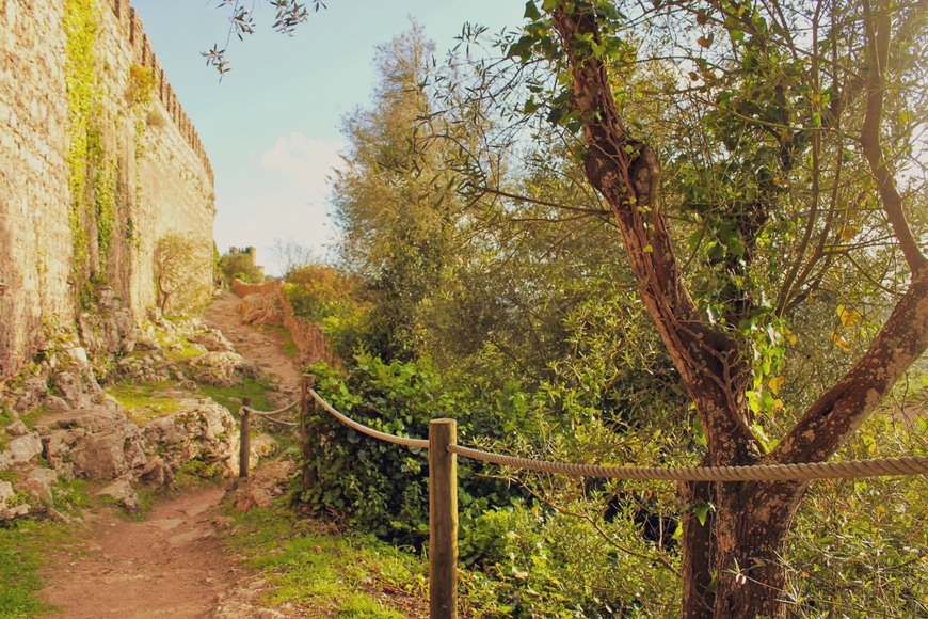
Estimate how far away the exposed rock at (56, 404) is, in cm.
802.3
